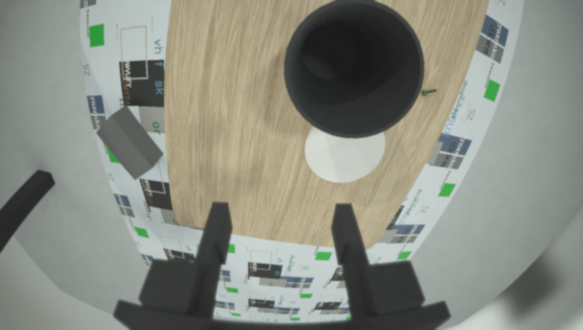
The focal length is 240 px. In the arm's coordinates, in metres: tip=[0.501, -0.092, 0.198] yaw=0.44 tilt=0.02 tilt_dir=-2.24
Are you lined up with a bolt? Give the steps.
Bolt: pixel (425, 92)
Spot straight below the gripper: (285, 91)
Error right in the image ≈ 0.151 m
Error up in the image ≈ 0.014 m
Image right, in the arm's axes = (cos(yaw), sin(yaw)) = (cos(0.44), sin(0.44)) = (0.905, 0.426)
Image up, in the arm's axes = (-sin(yaw), cos(yaw)) = (-0.426, 0.905)
Move = error right * image right + error up * image up = 0.151 * (0.905, 0.426) + 0.014 * (-0.426, 0.905) = (0.131, 0.077) m
New position = tip + move = (0.501, -0.092) + (0.131, 0.077) = (0.632, -0.015) m
Distance to move = sqrt(0.131^2 + 0.077^2) = 0.152 m
Lined up (within 0.02 m)? 0.152 >= 0.02, so no
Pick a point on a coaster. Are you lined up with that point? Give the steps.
Coaster: pixel (342, 155)
Spot straight below the gripper: (285, 91)
Error right in the image ≈ 0.067 m
Error up in the image ≈ -0.071 m
Image right, in the arm's axes = (cos(yaw), sin(yaw)) = (cos(0.44), sin(0.44)) = (0.905, 0.426)
Image up, in the arm's axes = (-sin(yaw), cos(yaw)) = (-0.426, 0.905)
Move = error right * image right + error up * image up = 0.067 * (0.905, 0.426) + (-0.071) * (-0.426, 0.905) = (0.091, -0.036) m
New position = tip + move = (0.501, -0.092) + (0.091, -0.036) = (0.592, -0.128) m
Distance to move = sqrt(0.091^2 + (-0.036)^2) = 0.098 m
Lined up (within 0.02 m)? 0.098 >= 0.02, so no
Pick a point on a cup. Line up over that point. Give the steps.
Cup: pixel (354, 68)
Spot straight below the gripper: (285, 91)
Error right in the image ≈ 0.066 m
Error up in the image ≈ 0.029 m
Image right, in the arm's axes = (cos(yaw), sin(yaw)) = (cos(0.44), sin(0.44)) = (0.905, 0.426)
Image up, in the arm's axes = (-sin(yaw), cos(yaw)) = (-0.426, 0.905)
Move = error right * image right + error up * image up = 0.066 * (0.905, 0.426) + 0.029 * (-0.426, 0.905) = (0.047, 0.054) m
New position = tip + move = (0.501, -0.092) + (0.047, 0.054) = (0.548, -0.038) m
Distance to move = sqrt(0.047^2 + 0.054^2) = 0.072 m
Lined up before moving (within 0.02 m)? 0.072 >= 0.02, so no
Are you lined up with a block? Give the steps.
Block: pixel (129, 142)
Spot straight below the gripper: (285, 91)
Error right in the image ≈ -0.174 m
Error up in the image ≈ -0.042 m
Image right, in the arm's axes = (cos(yaw), sin(yaw)) = (cos(0.44), sin(0.44)) = (0.905, 0.426)
Image up, in the arm's axes = (-sin(yaw), cos(yaw)) = (-0.426, 0.905)
Move = error right * image right + error up * image up = -0.174 * (0.905, 0.426) + (-0.042) * (-0.426, 0.905) = (-0.140, -0.112) m
New position = tip + move = (0.501, -0.092) + (-0.140, -0.112) = (0.361, -0.204) m
Distance to move = sqrt((-0.140)^2 + (-0.112)^2) = 0.179 m
Lined up (within 0.02 m)? 0.179 >= 0.02, so no
